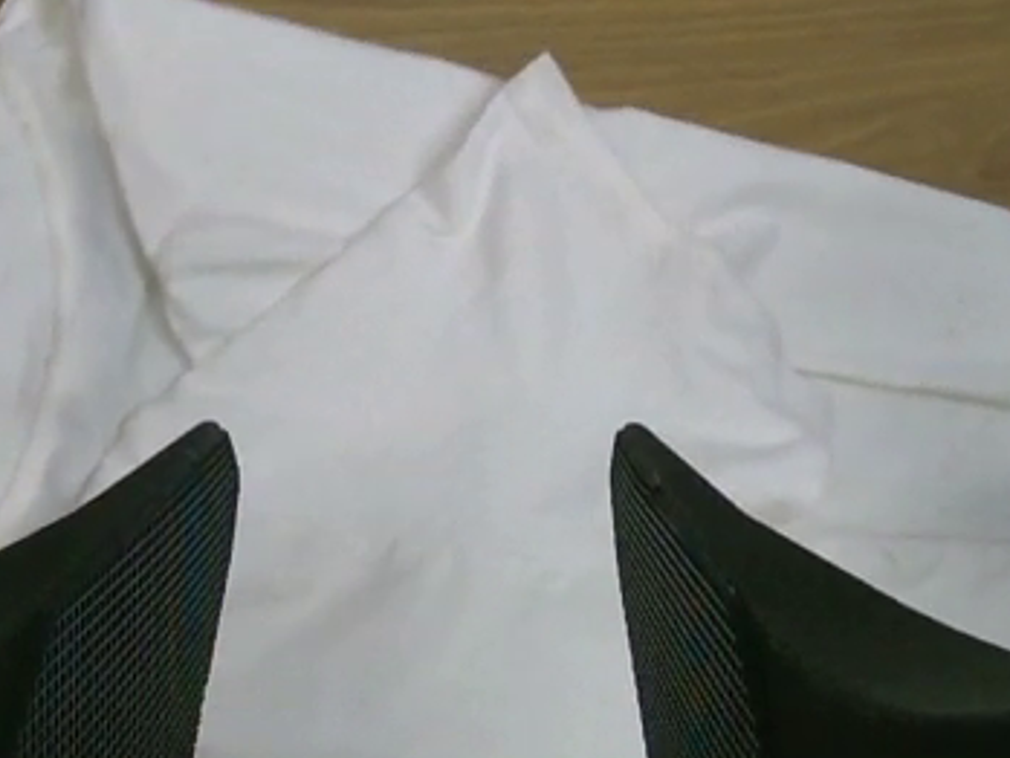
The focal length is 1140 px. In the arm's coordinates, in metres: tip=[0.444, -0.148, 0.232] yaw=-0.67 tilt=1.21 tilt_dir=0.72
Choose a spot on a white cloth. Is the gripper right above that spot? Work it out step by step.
White cloth: at (415, 270)
Going straight down, the gripper lands at: (133, 562)
Gap right in the picture ≈ 0.085 m
Gap up in the picture ≈ 0.100 m
Picture right, in the arm's axes = (cos(yaw), sin(yaw)) = (cos(-0.67), sin(-0.67)) = (0.784, -0.621)
Picture up, in the arm's axes = (-sin(yaw), cos(yaw)) = (0.621, 0.784)
Move = gap right × picture right + gap up × picture up = 0.085 × (0.784, -0.621) + 0.100 × (0.621, 0.784) = (0.129, 0.026) m
Goal = tip + move = (0.444, -0.148) + (0.129, 0.026) = (0.573, -0.122) m
Length of the move = √(0.129² + 0.026²) = 0.132 m
Lined up (within 0.02 m)? 0.132 ≥ 0.02, so no
